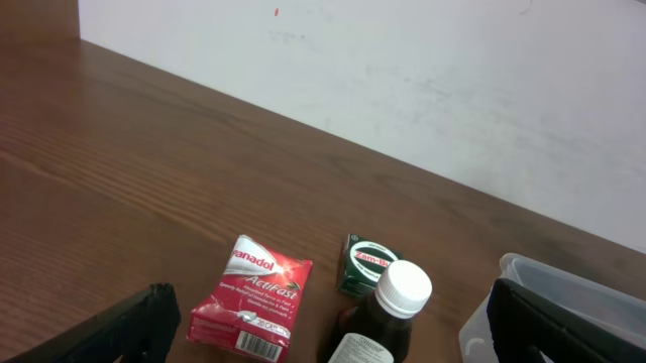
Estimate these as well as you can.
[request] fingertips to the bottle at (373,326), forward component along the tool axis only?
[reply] Around 73 millimeters.
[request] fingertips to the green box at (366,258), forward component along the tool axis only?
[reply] Around 193 millimeters.
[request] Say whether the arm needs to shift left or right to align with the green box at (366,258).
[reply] Right.
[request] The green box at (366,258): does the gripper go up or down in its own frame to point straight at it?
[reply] Down.
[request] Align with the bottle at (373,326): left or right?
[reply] Right.
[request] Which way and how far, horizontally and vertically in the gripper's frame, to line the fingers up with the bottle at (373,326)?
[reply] Right 31 millimeters / down 98 millimeters.
